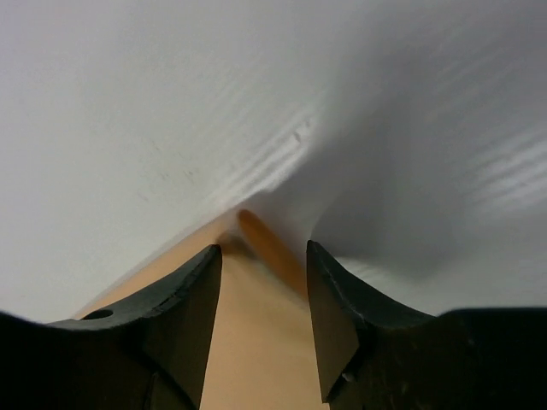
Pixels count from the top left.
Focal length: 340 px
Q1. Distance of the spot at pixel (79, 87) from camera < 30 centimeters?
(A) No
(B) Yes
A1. (B) Yes

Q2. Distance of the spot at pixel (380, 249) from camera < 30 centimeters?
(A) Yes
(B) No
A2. (A) Yes

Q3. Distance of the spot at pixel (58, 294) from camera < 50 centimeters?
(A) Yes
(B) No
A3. (A) Yes

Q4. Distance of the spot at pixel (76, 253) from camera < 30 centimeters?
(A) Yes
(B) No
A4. (A) Yes

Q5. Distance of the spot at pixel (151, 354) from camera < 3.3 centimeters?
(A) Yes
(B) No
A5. (B) No

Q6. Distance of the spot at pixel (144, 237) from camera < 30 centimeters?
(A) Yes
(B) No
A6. (A) Yes

